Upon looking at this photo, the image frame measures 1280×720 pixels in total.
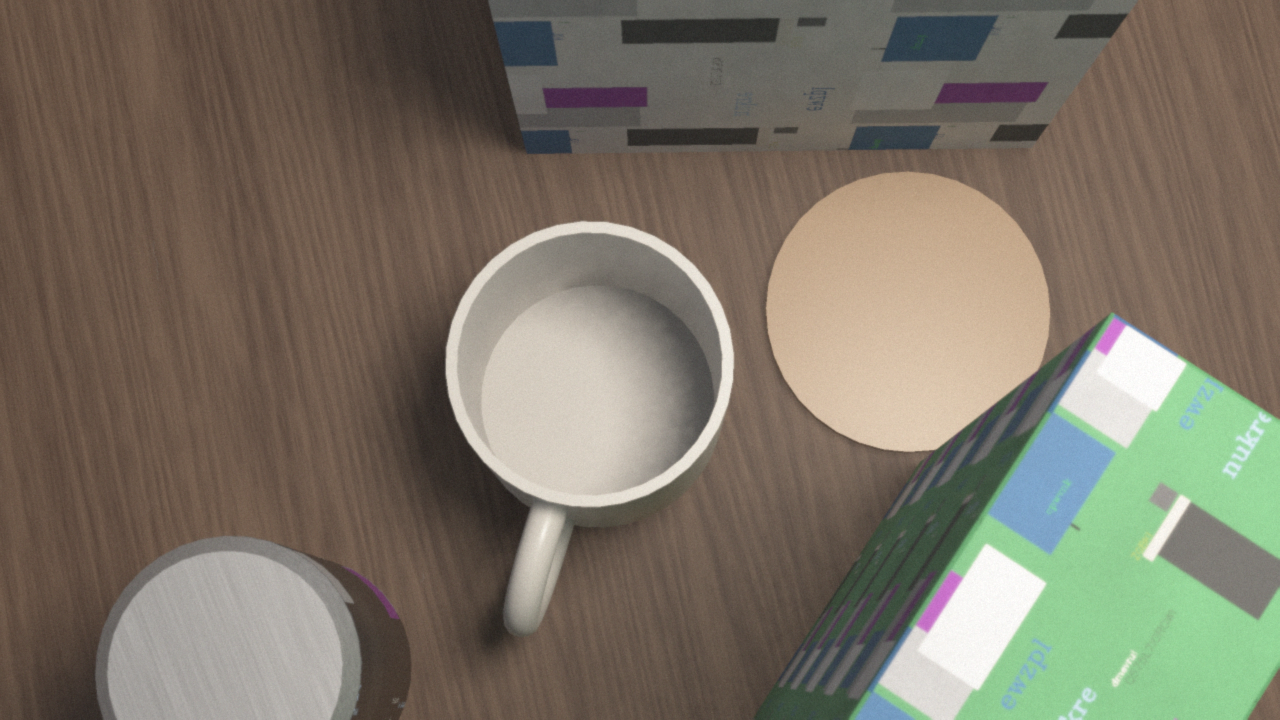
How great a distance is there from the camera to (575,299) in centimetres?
67.1

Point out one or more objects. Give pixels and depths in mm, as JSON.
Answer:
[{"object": "coaster", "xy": [905, 309], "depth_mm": 670}]

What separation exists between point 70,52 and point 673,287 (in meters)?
0.212

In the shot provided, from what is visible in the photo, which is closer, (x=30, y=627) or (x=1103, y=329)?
(x=1103, y=329)

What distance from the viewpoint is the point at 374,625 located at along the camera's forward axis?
0.585m

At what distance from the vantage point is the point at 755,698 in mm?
658

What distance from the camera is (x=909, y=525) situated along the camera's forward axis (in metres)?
0.534

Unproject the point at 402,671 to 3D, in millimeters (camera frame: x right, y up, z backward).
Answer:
(-69, -90, -632)

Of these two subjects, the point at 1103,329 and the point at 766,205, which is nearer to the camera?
the point at 1103,329

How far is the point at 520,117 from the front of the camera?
635mm

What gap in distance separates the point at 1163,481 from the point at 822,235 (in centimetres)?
30.1

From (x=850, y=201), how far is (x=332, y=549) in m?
0.191

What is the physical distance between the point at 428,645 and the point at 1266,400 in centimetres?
26.6

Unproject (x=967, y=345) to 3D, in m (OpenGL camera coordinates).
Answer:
(0.100, 0.004, -0.668)

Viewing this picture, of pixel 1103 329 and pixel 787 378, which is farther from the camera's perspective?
pixel 787 378

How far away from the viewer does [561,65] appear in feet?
1.906

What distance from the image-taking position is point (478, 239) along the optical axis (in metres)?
0.678

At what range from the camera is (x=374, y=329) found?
674mm
